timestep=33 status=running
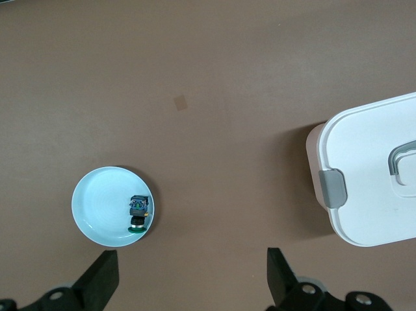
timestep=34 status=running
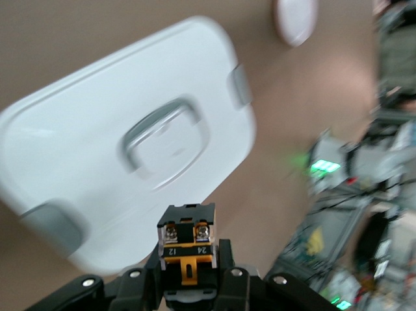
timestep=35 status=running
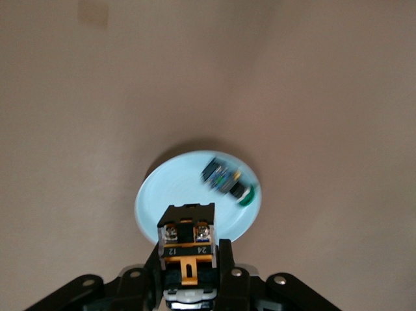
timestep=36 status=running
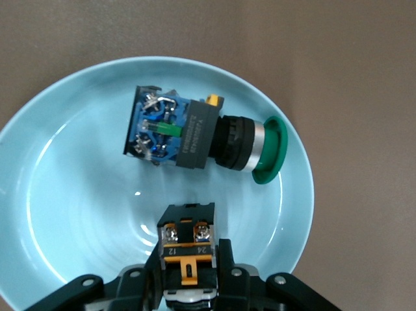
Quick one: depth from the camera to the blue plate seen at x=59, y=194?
The blue plate seen at x=59, y=194 sits about 14.3 cm away.
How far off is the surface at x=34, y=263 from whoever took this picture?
About 14.9 cm from the camera.
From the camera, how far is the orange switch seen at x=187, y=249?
It's 12.8 cm away.
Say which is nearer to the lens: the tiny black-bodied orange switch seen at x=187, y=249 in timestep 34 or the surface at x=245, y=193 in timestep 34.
The nearer one is the tiny black-bodied orange switch seen at x=187, y=249 in timestep 34.
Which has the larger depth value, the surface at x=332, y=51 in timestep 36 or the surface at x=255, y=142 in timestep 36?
I'd go with the surface at x=332, y=51 in timestep 36.
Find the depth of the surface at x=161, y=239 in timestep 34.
13.1 cm or so.
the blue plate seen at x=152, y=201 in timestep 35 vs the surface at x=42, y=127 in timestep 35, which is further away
The blue plate seen at x=152, y=201 in timestep 35 lies farther out.
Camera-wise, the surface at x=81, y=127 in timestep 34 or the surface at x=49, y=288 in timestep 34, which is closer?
That would be the surface at x=81, y=127 in timestep 34.
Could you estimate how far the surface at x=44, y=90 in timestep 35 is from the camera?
About 28.9 cm.
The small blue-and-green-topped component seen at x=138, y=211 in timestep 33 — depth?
54.4 cm or so.
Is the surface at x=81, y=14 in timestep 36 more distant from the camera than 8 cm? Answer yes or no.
yes
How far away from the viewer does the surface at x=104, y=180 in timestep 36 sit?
Roughly 14.6 cm from the viewpoint.
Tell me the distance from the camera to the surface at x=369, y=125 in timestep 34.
Around 141.8 cm.
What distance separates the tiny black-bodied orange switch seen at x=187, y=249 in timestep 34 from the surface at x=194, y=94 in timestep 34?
approx 26.7 cm
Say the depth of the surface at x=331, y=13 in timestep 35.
About 29.7 cm.
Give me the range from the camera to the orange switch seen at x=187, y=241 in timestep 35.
Looks like 13.1 cm.
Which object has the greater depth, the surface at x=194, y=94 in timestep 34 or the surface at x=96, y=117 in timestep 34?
The surface at x=194, y=94 in timestep 34 is the more distant one.
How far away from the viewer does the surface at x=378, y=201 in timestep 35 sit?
Around 44.7 cm.
